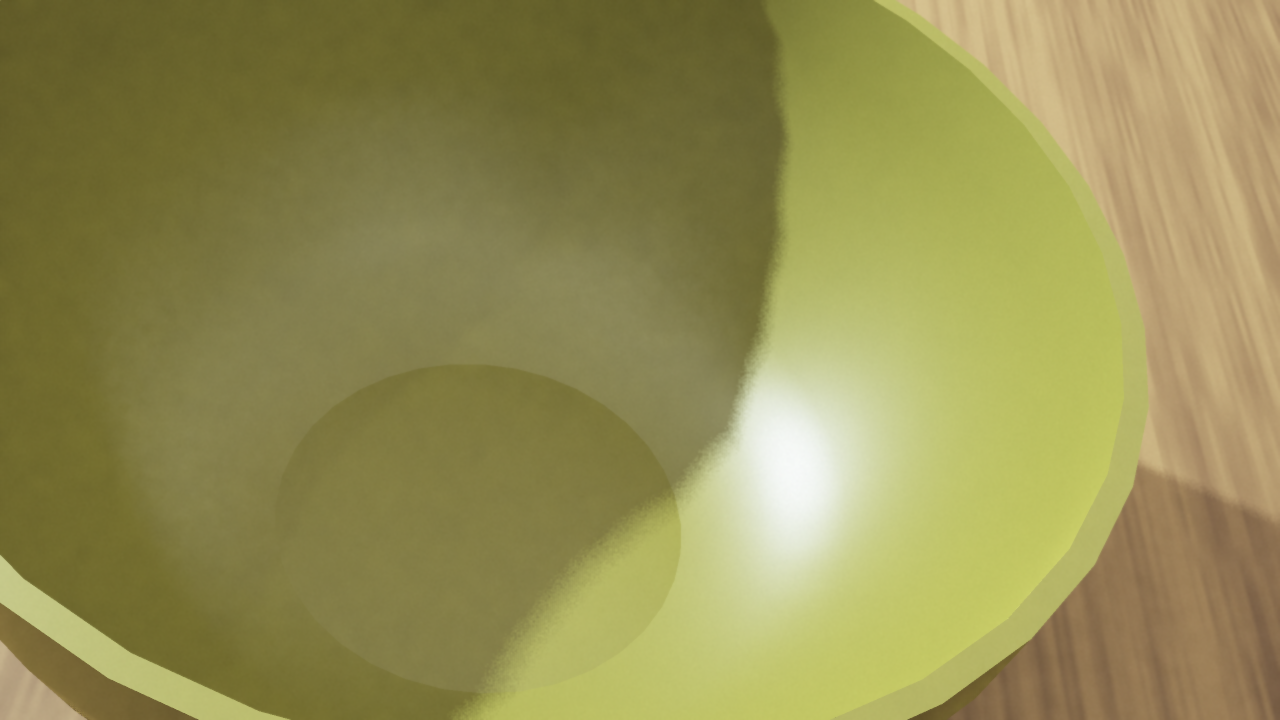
Between the point at <903, 675> and the point at <454, 378>, which is nearer the lens? The point at <903, 675> is nearer.
Check if the point at <371, 345> is closer to camera than the point at <1228, 234>. yep
Give the 3D distance separating the point at <901, 684> and the point at <1228, 234>. Around 171mm.
How far is the point at <586, 660> from where the picture was taken? It's roughly 216mm from the lens.
What's the camera depth reading for the point at <1249, 302>? About 301mm from the camera.
What's the camera depth reading for the point at <901, 684>? Approximately 184mm.
